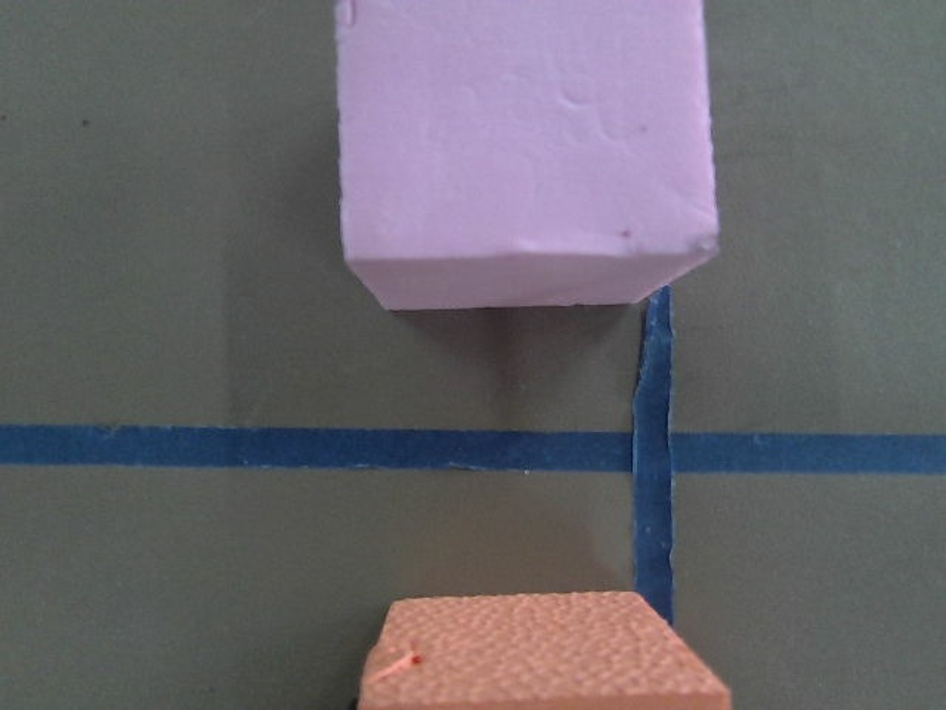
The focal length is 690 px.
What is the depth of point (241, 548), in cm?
16.7
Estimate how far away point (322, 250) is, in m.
0.17
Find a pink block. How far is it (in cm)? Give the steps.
Pixel: (518, 132)
Edge pixels: (340, 156), (711, 148)
Size in pixels = √((711 - 340)² + (156 - 148)²) = 371 px
Physical size ≈ 6.2 cm
Distance = focal length · physical size / size in pixels = 690 · 6.2 / 371 = 11.5 cm
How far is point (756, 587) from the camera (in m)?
0.17
